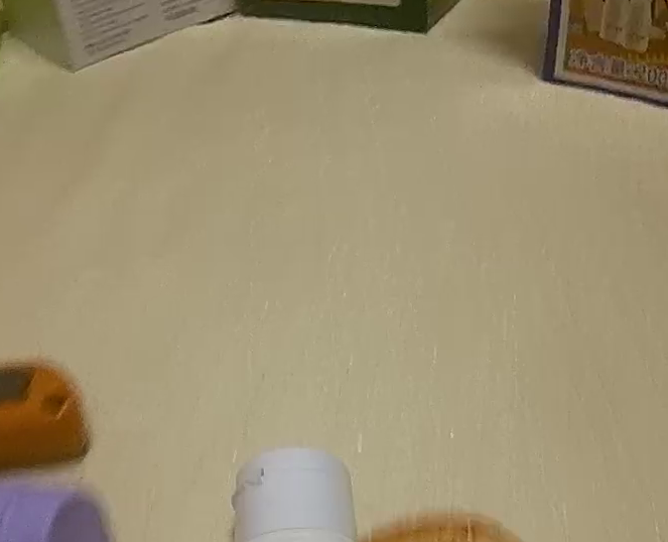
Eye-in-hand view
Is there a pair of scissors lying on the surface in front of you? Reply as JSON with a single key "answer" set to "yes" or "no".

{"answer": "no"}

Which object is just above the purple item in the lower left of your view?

The orange object with a grey patch.

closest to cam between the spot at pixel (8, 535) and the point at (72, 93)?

spot at pixel (8, 535)

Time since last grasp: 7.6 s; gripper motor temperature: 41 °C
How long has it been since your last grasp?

7.6 s

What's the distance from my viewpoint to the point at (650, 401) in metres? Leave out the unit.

0.212

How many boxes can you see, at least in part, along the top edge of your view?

There are three boxes partly in view along the top edge.

